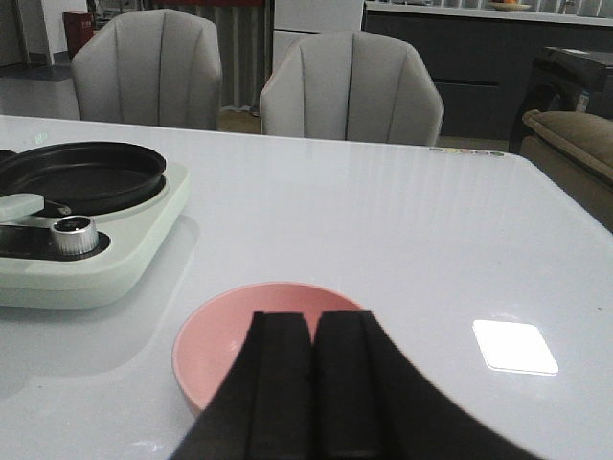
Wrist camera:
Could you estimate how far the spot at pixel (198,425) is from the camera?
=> It's about 2.9 inches away.
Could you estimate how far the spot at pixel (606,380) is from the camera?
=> It's about 14.5 inches away.
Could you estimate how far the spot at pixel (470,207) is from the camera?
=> It's about 25.9 inches away.
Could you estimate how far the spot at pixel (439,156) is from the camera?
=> It's about 33.6 inches away.
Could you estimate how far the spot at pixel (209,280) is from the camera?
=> It's about 18.1 inches away.
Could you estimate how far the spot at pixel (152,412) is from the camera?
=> It's about 12.5 inches away.
